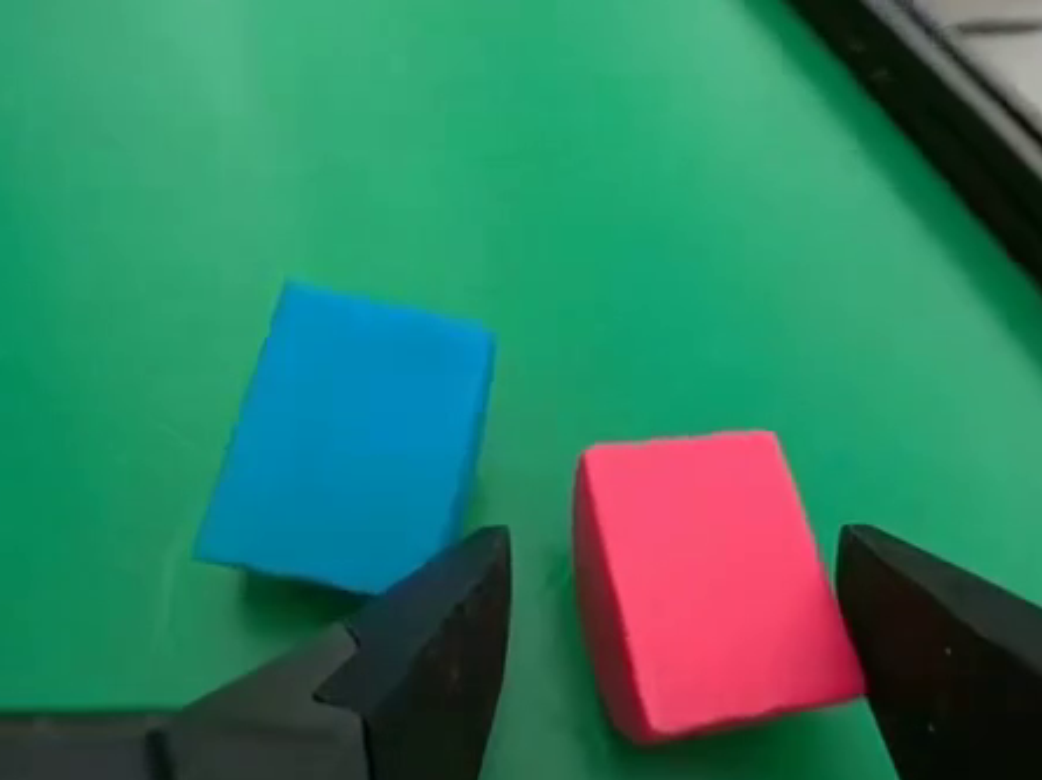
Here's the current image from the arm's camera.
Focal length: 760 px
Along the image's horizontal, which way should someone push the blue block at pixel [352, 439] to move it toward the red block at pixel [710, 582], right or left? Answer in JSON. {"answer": "right"}
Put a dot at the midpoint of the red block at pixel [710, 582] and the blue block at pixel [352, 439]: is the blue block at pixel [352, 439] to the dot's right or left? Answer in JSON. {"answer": "left"}
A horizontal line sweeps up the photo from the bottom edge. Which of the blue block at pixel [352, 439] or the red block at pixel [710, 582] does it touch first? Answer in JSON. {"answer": "the red block"}
